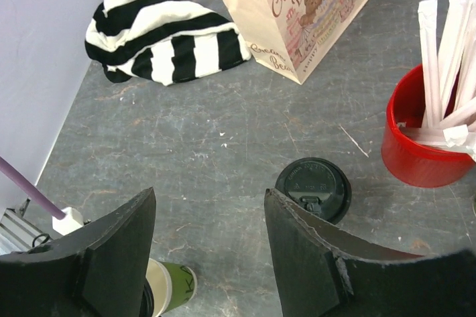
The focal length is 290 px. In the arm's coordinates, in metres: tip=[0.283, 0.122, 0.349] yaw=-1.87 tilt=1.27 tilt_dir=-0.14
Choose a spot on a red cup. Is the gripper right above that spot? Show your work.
Red cup: pixel (426, 167)
Going straight down, the gripper lands at: (311, 241)
Offset right in the image ≈ 0.143 m
Offset up in the image ≈ 0.065 m
Image right, in the arm's axes = (cos(yaw), sin(yaw)) = (cos(-1.87), sin(-1.87)) = (-0.295, -0.956)
Image up, in the arm's axes = (-sin(yaw), cos(yaw)) = (0.956, -0.295)
Move = offset right × image right + offset up × image up = 0.143 × (-0.295, -0.956) + 0.065 × (0.956, -0.295) = (0.020, -0.156) m
Goal = tip + move = (0.283, 0.122) + (0.020, -0.156) = (0.303, -0.034) m
Length of the move = √(0.020² + (-0.156)²) = 0.157 m
Lined up (within 0.02 m)? 0.157 ≥ 0.02, so no
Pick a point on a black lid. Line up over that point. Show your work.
Black lid: pixel (313, 182)
Going straight down, the gripper lands at: (311, 241)
Offset right in the image ≈ 0.027 m
Offset up in the image ≈ 0.059 m
Image right, in the arm's axes = (cos(yaw), sin(yaw)) = (cos(-1.87), sin(-1.87)) = (-0.295, -0.956)
Image up, in the arm's axes = (-sin(yaw), cos(yaw)) = (0.956, -0.295)
Move = offset right × image right + offset up × image up = 0.027 × (-0.295, -0.956) + 0.059 × (0.956, -0.295) = (0.048, -0.043) m
Goal = tip + move = (0.283, 0.122) + (0.048, -0.043) = (0.331, 0.079) m
Length of the move = √(0.048² + (-0.043)²) = 0.064 m
Lined up already (within 0.02 m)? 0.064 ≥ 0.02, so no
